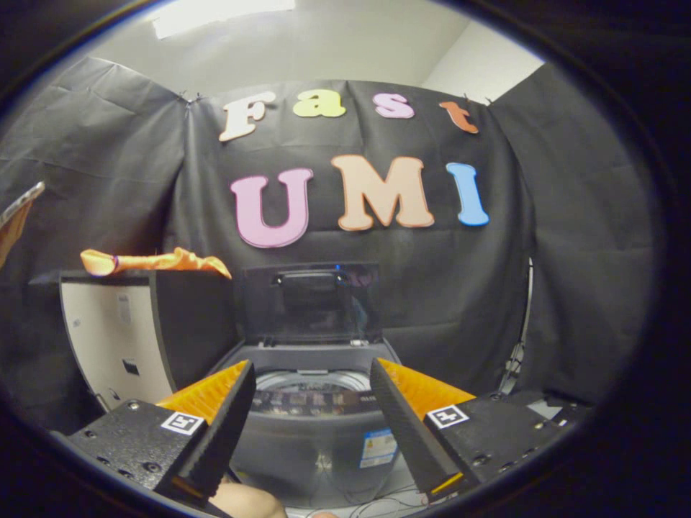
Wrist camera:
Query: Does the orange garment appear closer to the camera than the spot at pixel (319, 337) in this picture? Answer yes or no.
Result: Yes
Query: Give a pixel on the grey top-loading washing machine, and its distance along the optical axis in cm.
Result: (309, 432), 25 cm
